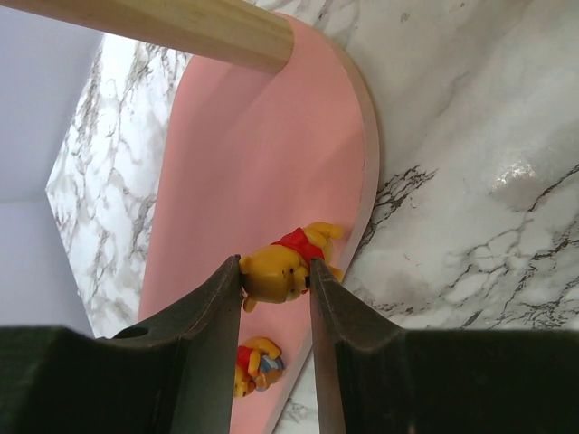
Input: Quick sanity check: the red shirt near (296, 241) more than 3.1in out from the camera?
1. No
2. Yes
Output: 2.
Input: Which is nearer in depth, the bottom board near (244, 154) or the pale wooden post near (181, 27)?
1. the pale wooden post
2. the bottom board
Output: 1.
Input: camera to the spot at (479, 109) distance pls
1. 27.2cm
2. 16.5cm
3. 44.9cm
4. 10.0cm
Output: 2.
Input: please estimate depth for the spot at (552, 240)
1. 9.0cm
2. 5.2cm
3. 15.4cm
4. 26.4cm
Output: 3.
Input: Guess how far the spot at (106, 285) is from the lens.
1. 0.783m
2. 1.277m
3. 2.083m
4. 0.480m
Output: 4.
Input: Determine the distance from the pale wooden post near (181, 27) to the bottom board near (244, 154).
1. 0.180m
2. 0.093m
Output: 2.
